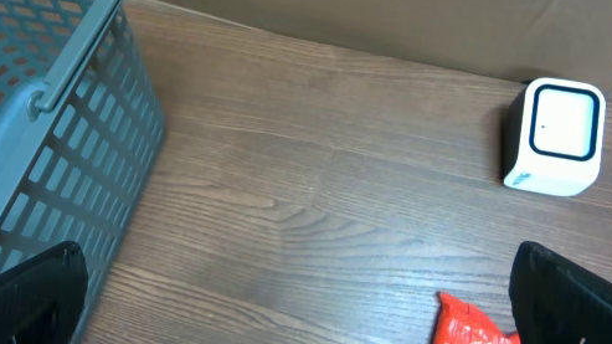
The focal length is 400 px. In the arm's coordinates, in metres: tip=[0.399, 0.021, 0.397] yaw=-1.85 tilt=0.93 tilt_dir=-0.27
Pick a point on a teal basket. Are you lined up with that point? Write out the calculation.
Teal basket: at (26, 174)
Spot straight below the gripper: (292, 315)
Error right in the image ~ -0.177 m
Error up in the image ~ 0.075 m
Image right, in the arm's axes = (cos(yaw), sin(yaw)) = (cos(-1.85), sin(-1.85)) = (-0.276, -0.961)
Image up, in the arm's axes = (-sin(yaw), cos(yaw)) = (0.961, -0.276)
Move = error right * image right + error up * image up = -0.177 * (-0.276, -0.961) + 0.075 * (0.961, -0.276) = (0.121, 0.149) m
Goal = tip + move = (0.399, 0.021) + (0.121, 0.149) = (0.520, 0.170) m
Length of the move = sqrt(0.121**2 + 0.149**2) = 0.192 m
Lined up (within 0.02 m)? 0.192 >= 0.02, so no
